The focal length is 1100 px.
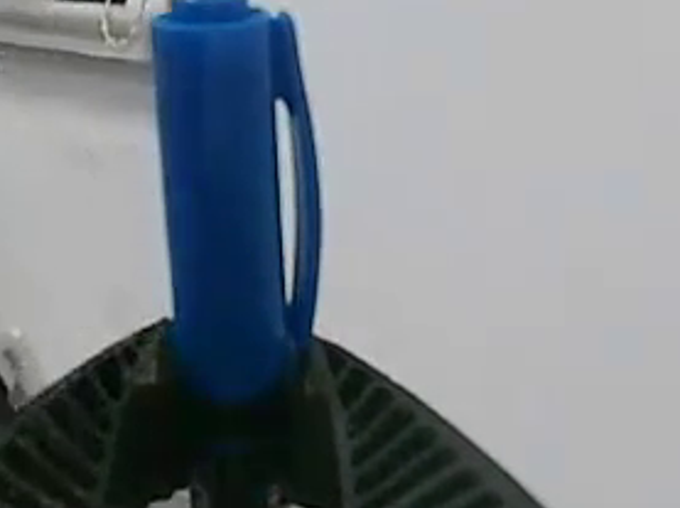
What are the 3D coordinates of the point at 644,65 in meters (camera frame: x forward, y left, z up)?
(0.467, -0.129, 0.080)

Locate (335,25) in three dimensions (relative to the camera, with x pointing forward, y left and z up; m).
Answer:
(0.564, 0.002, 0.118)

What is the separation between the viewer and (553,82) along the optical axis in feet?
1.618

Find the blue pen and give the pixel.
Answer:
(227, 190)

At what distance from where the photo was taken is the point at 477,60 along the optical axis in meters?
0.514

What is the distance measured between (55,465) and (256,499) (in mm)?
33

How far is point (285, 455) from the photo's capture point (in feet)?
0.424

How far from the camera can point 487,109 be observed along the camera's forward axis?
0.516 metres

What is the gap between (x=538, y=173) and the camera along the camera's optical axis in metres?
0.505

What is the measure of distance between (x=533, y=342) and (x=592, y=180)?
8.3cm

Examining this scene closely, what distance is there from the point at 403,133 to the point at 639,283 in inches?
5.33

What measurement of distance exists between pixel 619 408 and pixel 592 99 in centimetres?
13.7

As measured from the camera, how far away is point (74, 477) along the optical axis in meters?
0.102

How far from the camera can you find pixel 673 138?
18.28 inches

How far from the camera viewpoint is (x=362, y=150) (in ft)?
1.848
